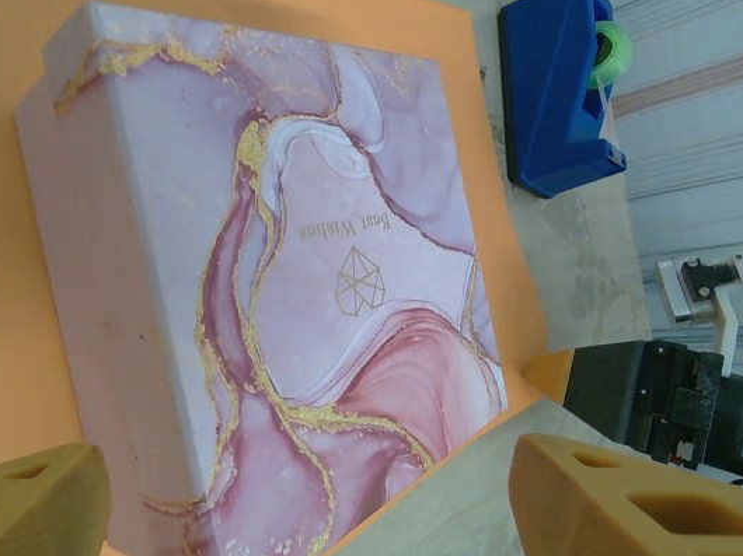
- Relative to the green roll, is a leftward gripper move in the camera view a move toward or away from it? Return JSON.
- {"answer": "away from"}
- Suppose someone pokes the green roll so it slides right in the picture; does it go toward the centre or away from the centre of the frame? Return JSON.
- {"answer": "away from the centre"}
